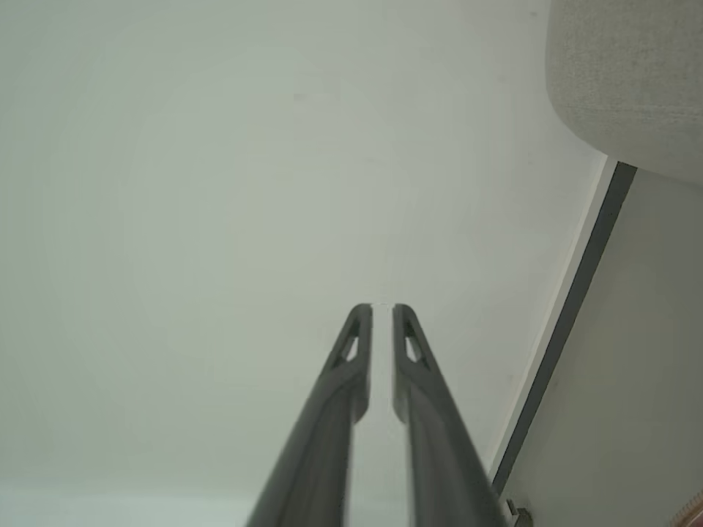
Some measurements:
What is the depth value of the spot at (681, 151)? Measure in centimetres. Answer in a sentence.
In this image, the depth of the spot at (681, 151) is roughly 21.6 centimeters.

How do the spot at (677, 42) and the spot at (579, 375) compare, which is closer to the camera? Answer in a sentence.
The spot at (677, 42) and the spot at (579, 375) differ in depth, and the closer of them is the spot at (677, 42).

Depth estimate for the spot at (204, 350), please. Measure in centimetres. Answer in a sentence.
From where the picture was taken, the spot at (204, 350) is about 76.4 centimeters away.

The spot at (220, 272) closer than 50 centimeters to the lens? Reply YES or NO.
NO

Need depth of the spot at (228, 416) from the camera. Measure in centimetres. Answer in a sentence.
In camera coordinates, the spot at (228, 416) has a depth of 84.2 centimeters.

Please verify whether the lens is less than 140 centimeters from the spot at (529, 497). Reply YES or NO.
YES

